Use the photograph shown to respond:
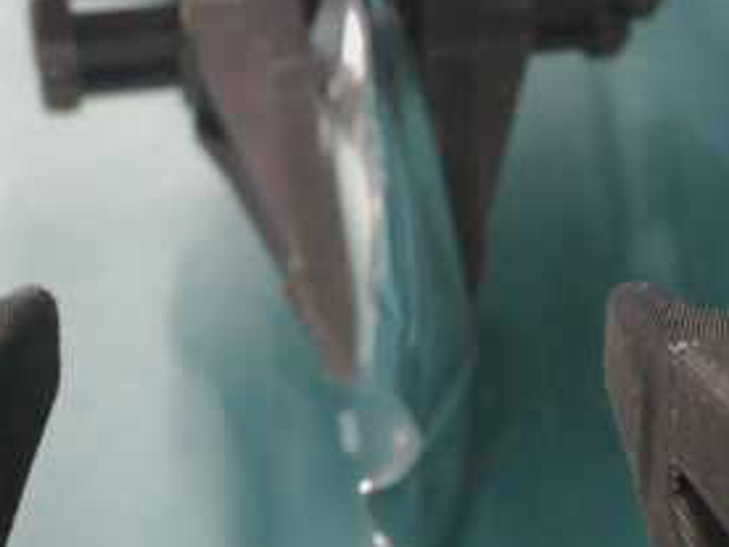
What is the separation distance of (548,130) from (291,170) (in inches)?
4.56

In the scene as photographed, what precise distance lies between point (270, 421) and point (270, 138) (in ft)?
0.279

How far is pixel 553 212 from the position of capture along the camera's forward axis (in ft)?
1.518

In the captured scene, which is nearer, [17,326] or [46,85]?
[17,326]

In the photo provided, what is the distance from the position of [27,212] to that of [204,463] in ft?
0.314

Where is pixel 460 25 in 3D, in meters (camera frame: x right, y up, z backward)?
(0.022, 0.057, -0.394)

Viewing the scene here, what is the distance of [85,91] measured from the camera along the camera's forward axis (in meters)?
0.413

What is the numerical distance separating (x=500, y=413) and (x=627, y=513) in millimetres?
41

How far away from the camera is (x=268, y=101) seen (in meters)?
0.385

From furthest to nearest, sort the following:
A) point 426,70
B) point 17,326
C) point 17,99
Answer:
point 17,99, point 426,70, point 17,326

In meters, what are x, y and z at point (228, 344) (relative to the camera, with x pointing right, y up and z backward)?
(-0.036, -0.019, -0.449)

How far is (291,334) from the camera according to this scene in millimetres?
449

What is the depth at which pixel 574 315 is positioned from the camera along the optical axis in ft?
1.461

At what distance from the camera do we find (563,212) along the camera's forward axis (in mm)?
462

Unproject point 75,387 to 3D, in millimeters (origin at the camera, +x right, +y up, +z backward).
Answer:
(-75, -30, -447)

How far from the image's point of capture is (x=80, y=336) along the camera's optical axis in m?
0.454

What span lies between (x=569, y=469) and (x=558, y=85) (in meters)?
0.118

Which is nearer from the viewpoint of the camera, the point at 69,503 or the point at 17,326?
the point at 17,326

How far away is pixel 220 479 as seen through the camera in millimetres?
429

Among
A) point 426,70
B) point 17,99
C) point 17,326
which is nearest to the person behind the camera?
point 17,326

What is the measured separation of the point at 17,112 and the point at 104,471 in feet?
0.397

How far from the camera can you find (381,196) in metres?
0.264

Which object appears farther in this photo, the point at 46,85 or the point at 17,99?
the point at 17,99
